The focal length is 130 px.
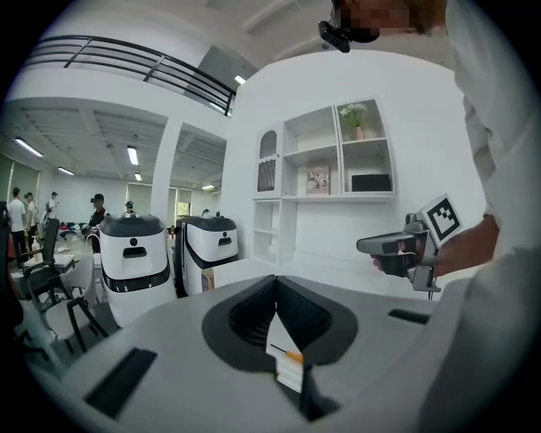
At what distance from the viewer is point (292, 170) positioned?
1002mm

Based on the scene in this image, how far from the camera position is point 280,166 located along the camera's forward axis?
88.7cm

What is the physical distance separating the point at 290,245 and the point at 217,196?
5483mm

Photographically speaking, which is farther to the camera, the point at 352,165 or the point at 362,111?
the point at 352,165

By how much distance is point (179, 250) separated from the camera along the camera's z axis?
1.134m

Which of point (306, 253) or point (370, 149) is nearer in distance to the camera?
point (370, 149)

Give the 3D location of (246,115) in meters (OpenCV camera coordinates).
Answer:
(-0.379, -1.477, 1.615)

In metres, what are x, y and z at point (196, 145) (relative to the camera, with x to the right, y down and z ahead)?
(-1.559, -1.426, 2.231)

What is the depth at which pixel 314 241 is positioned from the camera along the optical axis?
3.180 feet

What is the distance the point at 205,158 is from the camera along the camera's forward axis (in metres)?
2.915

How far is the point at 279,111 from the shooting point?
48.21 inches

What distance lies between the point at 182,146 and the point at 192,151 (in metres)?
0.436

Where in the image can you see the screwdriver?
(291,355)

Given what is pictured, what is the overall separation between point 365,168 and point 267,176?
0.718 m

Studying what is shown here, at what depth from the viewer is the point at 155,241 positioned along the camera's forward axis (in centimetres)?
72.0

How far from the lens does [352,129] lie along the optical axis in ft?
2.151

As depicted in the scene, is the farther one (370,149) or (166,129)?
(166,129)

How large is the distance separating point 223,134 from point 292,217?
6.024 ft
